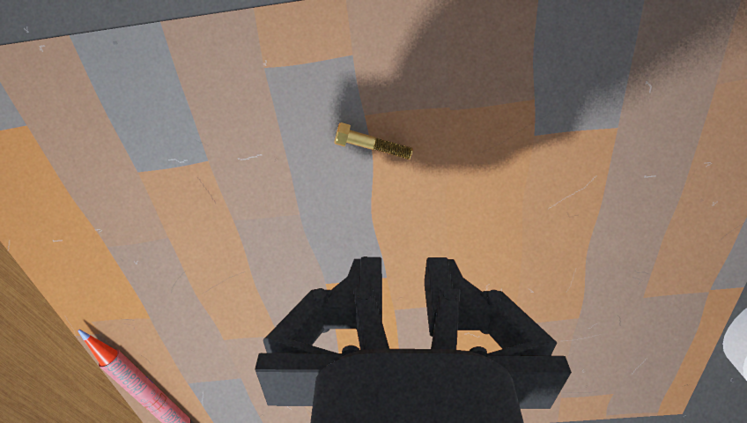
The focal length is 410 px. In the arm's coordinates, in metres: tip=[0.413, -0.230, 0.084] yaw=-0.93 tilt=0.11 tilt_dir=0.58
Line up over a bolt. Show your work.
Bolt: at (370, 142)
Going straight down, the gripper lands at: (397, 193)
Gap right in the image: about -0.013 m
Gap up in the image: about 0.031 m
Image right, in the arm's axes = (cos(yaw), sin(yaw)) = (cos(-0.93), sin(-0.93)) = (0.598, -0.802)
Image up, in the arm's axes = (-sin(yaw), cos(yaw)) = (0.802, 0.598)
Move = gap right * image right + gap up * image up = -0.013 * (0.598, -0.802) + 0.031 * (0.802, 0.598) = (0.017, 0.029) m
Target = tip + move = (0.413, -0.230) + (0.017, 0.029) = (0.430, -0.201) m
Distance to move = sqrt(0.017^2 + 0.029^2) = 0.034 m
Lined up to begin with (within 0.02 m)? 0.034 >= 0.02, so no
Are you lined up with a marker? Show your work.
Marker: at (135, 382)
Going straight down, the gripper lands at: (397, 193)
Gap right in the image: about -0.172 m
Gap up in the image: about -0.140 m
Image right, in the arm's axes = (cos(yaw), sin(yaw)) = (cos(-0.93), sin(-0.93)) = (0.598, -0.802)
Image up, in the arm's axes = (-sin(yaw), cos(yaw)) = (0.802, 0.598)
Move = gap right * image right + gap up * image up = -0.172 * (0.598, -0.802) + (-0.140) * (0.802, 0.598) = (-0.215, 0.054) m
Target = tip + move = (0.413, -0.230) + (-0.215, 0.054) = (0.198, -0.176) m
Distance to move = sqrt((-0.215)^2 + 0.054^2) = 0.222 m
Lined up (within 0.02 m)? 0.222 >= 0.02, so no
